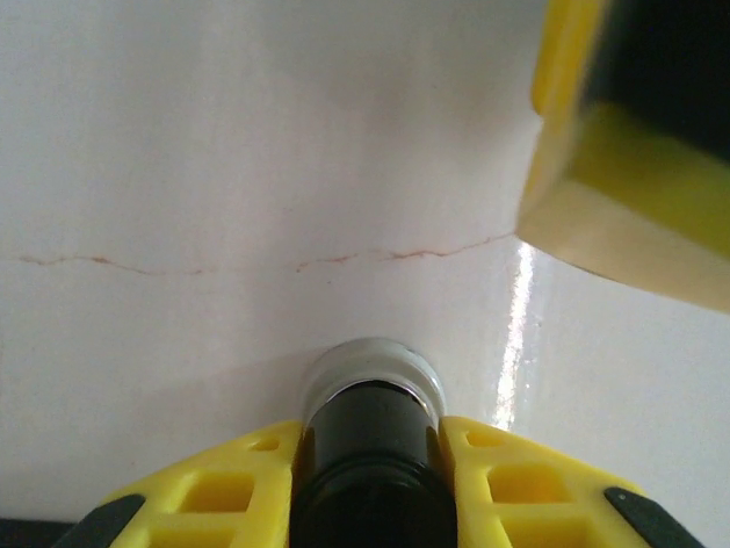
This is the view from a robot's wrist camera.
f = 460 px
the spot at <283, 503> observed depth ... 6.2 cm
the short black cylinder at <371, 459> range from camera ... 7.0 cm
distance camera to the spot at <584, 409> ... 12.1 cm
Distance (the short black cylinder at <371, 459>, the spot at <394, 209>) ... 6.1 cm
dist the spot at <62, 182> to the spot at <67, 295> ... 2.7 cm
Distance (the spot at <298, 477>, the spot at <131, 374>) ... 6.2 cm
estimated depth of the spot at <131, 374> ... 11.2 cm
